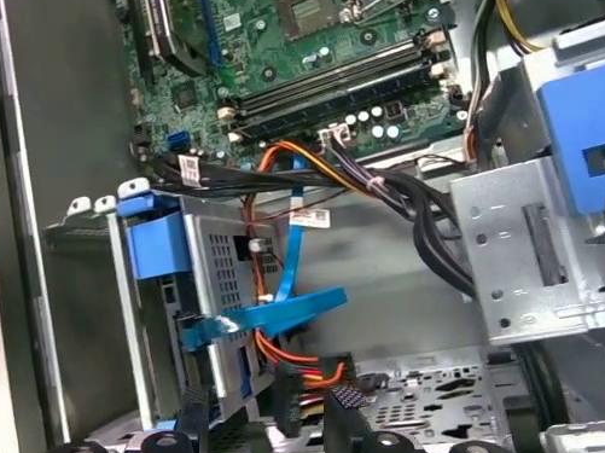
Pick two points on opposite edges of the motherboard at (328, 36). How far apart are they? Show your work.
Real size ≈ 25.2 cm
Edge pixels: (128, 53), (447, 27)
Apparent size = √((447 − 128)² + (53 − 27)²) = 320 px
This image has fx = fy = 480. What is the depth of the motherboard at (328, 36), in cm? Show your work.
Distance = focal length × real size / apparent size = 480 × 25.2 / 320 = 37.8 cm
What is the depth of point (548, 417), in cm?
17.3
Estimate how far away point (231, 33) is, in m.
0.38
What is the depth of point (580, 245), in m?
0.16
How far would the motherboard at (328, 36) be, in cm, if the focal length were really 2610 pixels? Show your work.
Distance = focal length × real size / apparent size = 2610 × 25.2 / 320 = 205.5 cm
